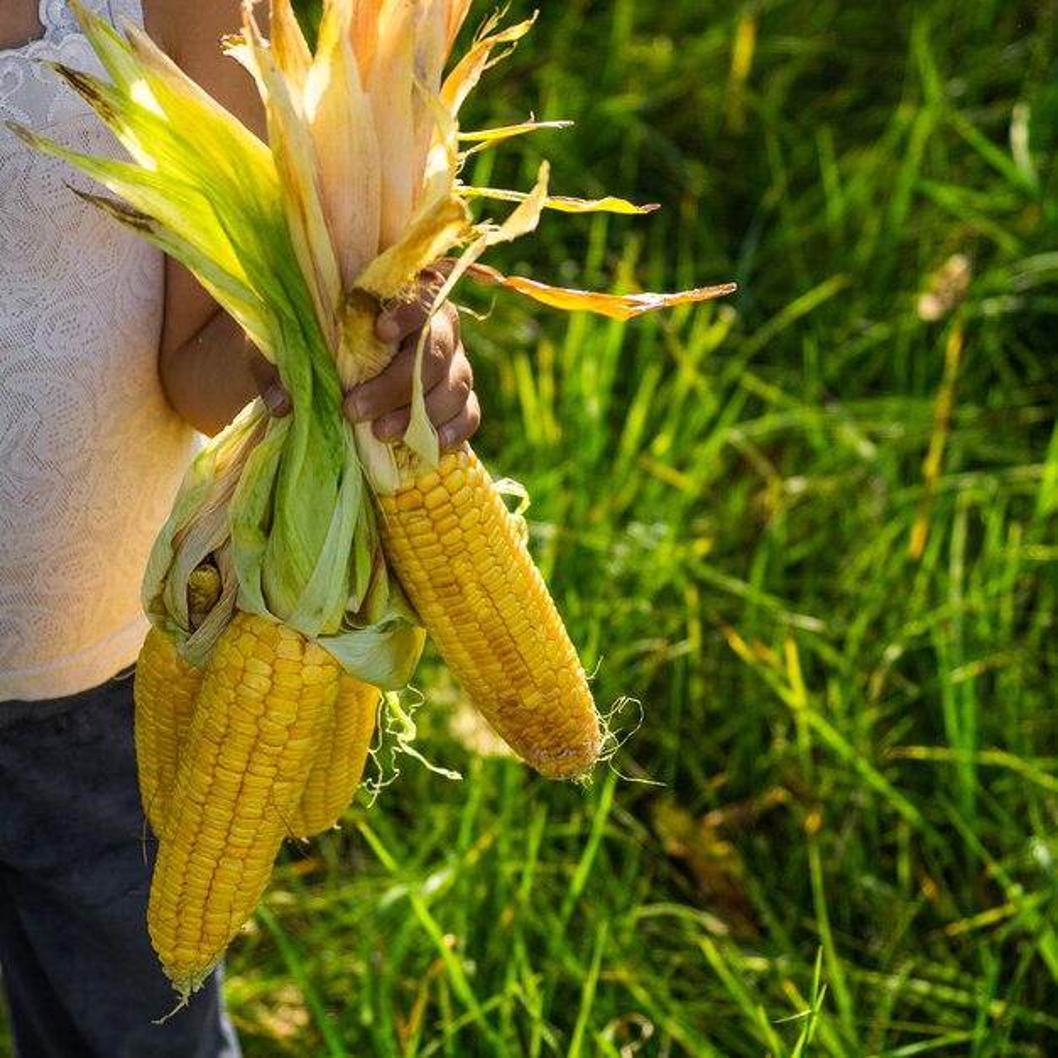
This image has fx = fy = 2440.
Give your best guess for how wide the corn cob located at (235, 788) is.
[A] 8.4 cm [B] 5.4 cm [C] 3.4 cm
[B]
